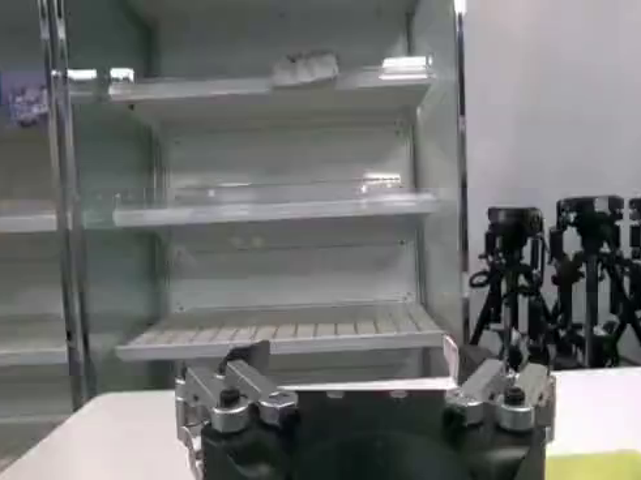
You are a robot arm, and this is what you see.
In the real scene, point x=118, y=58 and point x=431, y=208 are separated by 1.031 m, point to point.
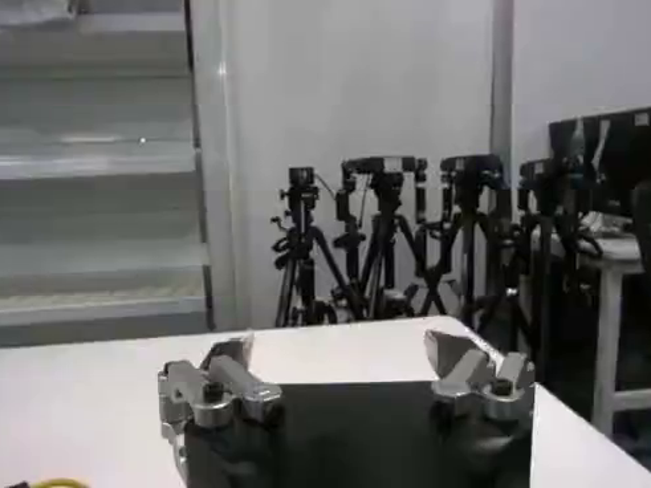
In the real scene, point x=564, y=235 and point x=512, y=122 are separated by 0.688 m, point to point.
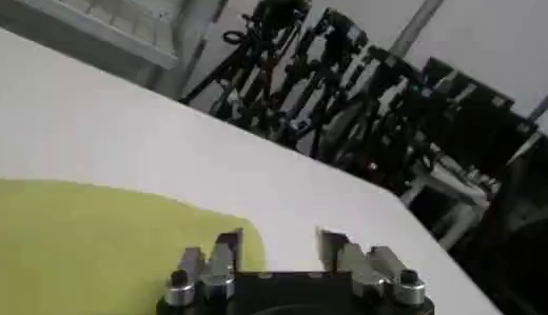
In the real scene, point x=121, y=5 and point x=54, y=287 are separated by 1.104 m, point to point.
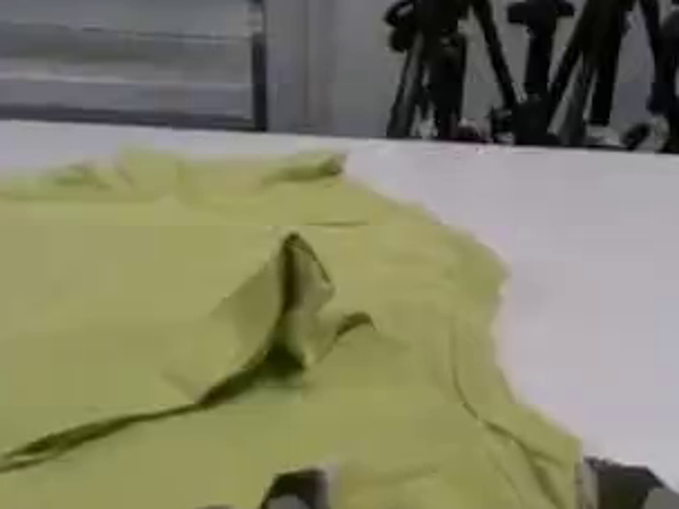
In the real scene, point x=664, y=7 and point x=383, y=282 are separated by 1.379 m, point to point.
